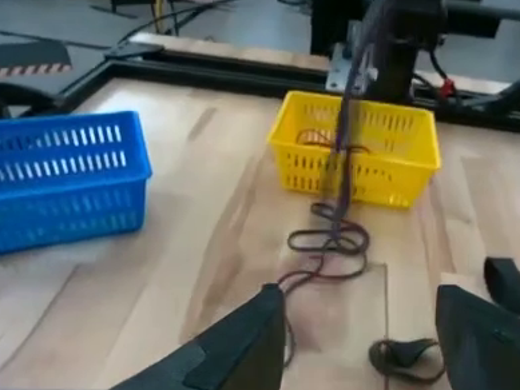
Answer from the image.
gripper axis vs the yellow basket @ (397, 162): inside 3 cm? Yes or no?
No
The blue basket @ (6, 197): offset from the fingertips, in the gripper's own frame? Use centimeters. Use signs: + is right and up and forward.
[-21.9, -2.2, 17.4]
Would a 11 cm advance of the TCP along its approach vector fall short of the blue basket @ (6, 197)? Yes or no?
Yes
